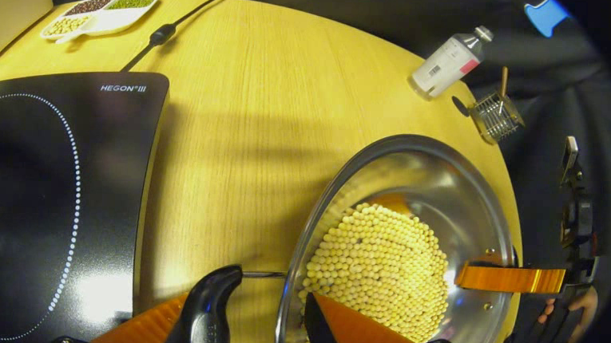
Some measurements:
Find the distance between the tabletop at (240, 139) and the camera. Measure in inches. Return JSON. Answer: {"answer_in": 8}
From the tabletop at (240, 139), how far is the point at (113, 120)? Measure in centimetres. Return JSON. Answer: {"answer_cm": 11}
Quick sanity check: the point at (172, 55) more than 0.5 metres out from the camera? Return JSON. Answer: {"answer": false}
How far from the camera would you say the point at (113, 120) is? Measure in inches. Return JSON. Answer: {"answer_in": 5}
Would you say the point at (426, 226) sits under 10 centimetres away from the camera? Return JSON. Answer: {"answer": false}
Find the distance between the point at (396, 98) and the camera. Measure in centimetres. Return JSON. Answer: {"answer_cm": 36}
